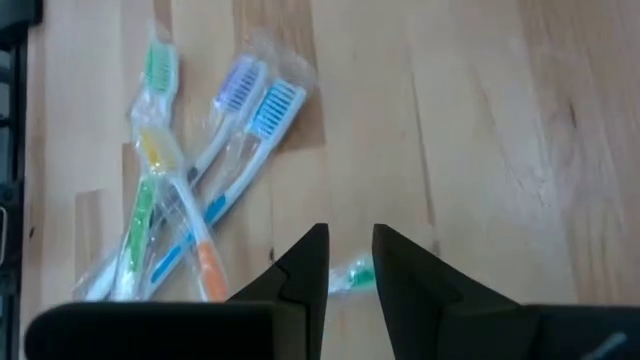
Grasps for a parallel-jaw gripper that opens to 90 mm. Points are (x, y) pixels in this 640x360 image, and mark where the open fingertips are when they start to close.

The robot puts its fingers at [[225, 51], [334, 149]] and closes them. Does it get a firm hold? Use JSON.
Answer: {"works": true}

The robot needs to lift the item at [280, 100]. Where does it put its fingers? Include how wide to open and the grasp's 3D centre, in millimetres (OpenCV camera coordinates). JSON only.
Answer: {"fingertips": [[205, 83], [320, 137]], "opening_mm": 76, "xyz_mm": [-31, -37, 163]}

